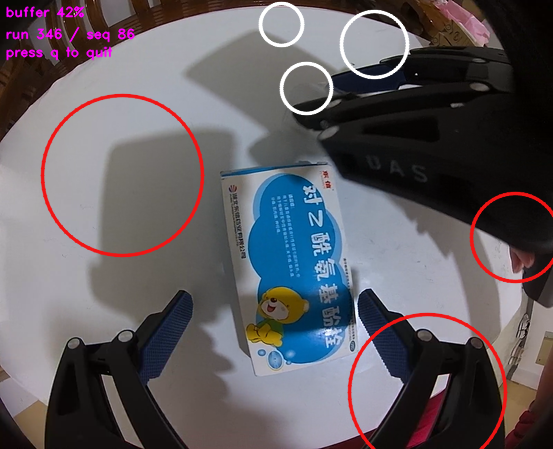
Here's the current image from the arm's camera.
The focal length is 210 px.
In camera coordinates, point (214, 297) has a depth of 12 centimetres.
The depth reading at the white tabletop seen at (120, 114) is 12 centimetres.
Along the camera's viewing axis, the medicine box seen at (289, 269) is 10 centimetres out.
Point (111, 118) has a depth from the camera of 12 centimetres.
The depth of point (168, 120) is 13 centimetres.
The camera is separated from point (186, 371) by 12 centimetres.
